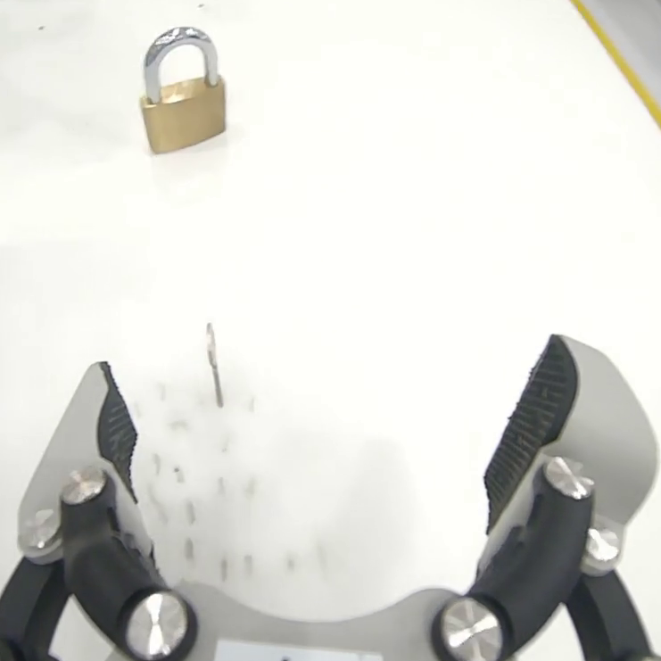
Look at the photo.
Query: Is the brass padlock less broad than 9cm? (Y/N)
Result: Y
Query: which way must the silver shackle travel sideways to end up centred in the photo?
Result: right
